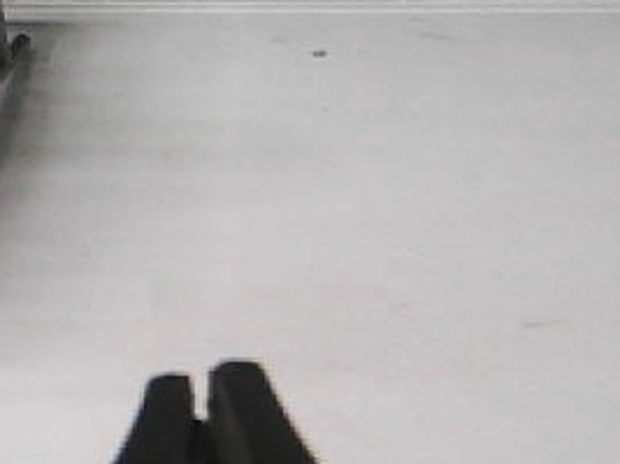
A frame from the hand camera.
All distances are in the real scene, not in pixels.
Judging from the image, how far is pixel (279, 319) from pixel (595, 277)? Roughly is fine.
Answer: distance from pixel (279, 319) to pixel (595, 277) is roughly 0.13 m
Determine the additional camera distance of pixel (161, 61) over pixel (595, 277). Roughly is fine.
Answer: Measured from the camera, pixel (161, 61) sits behind pixel (595, 277) by 0.17 m.
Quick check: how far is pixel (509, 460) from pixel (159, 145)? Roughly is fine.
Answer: As the crow flies, pixel (509, 460) to pixel (159, 145) is 0.26 m.
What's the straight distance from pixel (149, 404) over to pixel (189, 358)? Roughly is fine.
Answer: The distance from pixel (149, 404) to pixel (189, 358) is 0.33 m.
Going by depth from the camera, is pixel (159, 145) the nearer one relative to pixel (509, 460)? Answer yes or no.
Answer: No
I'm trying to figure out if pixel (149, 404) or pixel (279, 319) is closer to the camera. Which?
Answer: Of the two, pixel (149, 404) and pixel (279, 319), the one nearest the camera is pixel (149, 404).
